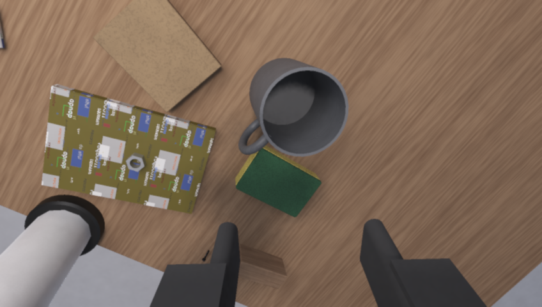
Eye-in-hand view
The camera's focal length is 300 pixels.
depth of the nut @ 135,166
~37.3 centimeters
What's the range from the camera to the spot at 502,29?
~40.2 centimeters
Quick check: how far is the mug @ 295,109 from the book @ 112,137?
~23.2 centimeters
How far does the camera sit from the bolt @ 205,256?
~46.0 centimeters
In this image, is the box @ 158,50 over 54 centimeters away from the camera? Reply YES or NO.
NO
